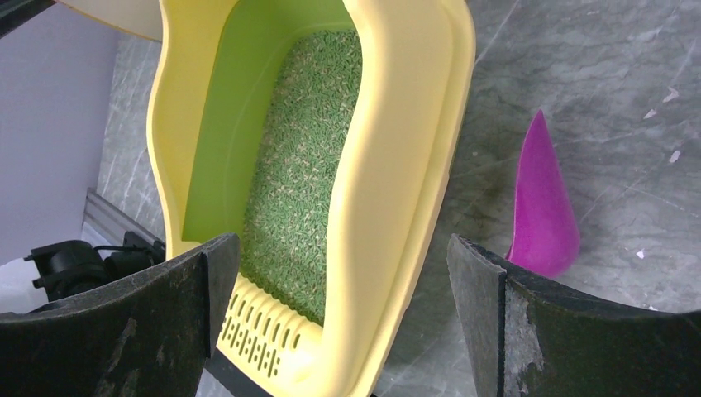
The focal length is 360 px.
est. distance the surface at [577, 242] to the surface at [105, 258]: 60.5 cm
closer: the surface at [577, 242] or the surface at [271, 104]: the surface at [577, 242]
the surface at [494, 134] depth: 29.5 cm
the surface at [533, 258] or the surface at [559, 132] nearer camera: the surface at [533, 258]
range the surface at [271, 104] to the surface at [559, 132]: 30.1 cm
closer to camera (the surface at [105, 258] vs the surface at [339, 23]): the surface at [339, 23]
